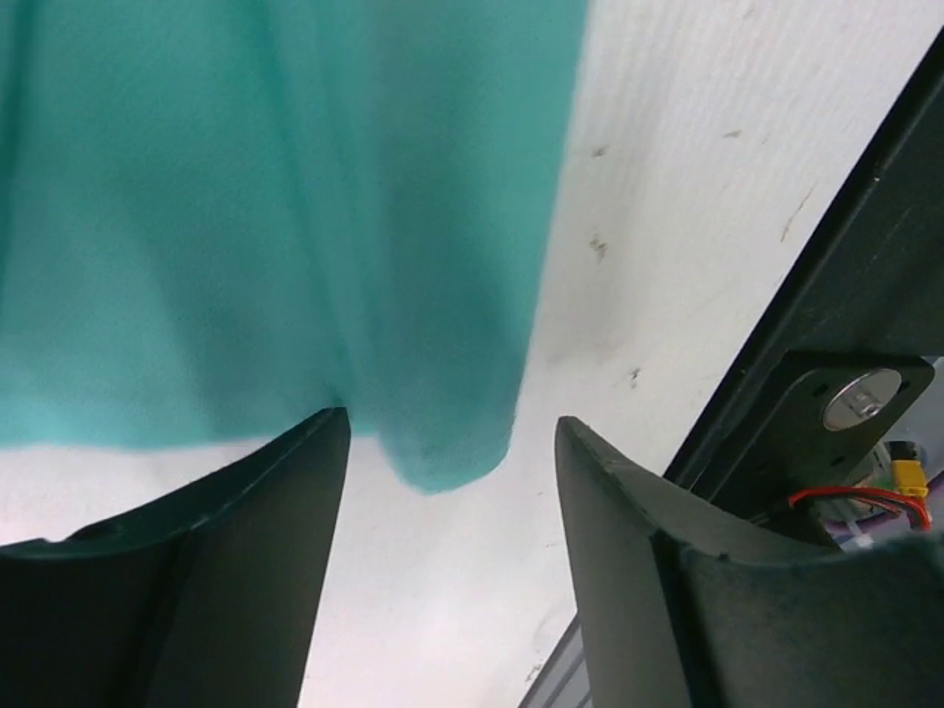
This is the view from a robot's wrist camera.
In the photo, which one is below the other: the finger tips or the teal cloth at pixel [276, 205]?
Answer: the finger tips
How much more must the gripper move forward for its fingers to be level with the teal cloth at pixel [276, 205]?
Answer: approx. 1.5 centimeters
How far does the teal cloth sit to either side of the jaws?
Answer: 3.3 centimeters left
